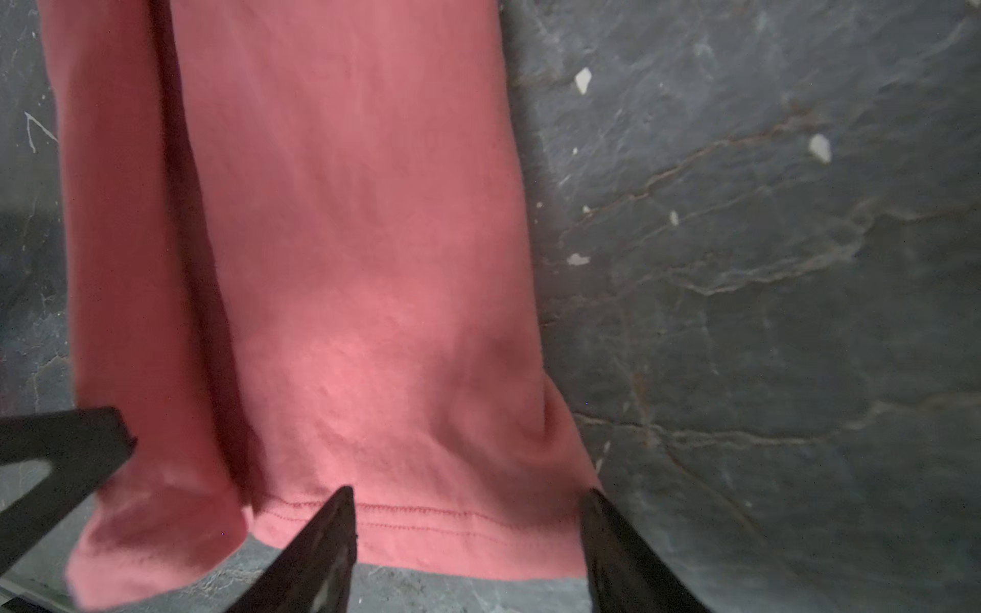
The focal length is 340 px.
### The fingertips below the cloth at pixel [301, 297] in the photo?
yes

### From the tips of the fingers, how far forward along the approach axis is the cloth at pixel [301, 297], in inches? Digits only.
2.2

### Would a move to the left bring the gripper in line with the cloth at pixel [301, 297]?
yes

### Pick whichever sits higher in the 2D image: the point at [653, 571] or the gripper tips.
the gripper tips

